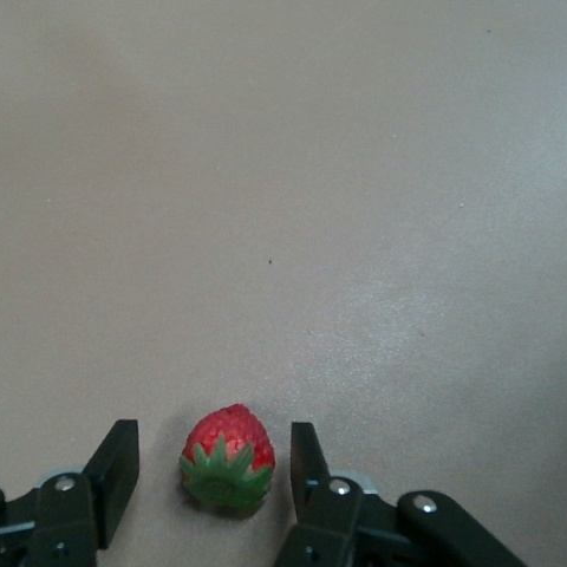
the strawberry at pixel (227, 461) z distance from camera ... 13.9 centimetres
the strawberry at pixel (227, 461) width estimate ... 2.9 centimetres
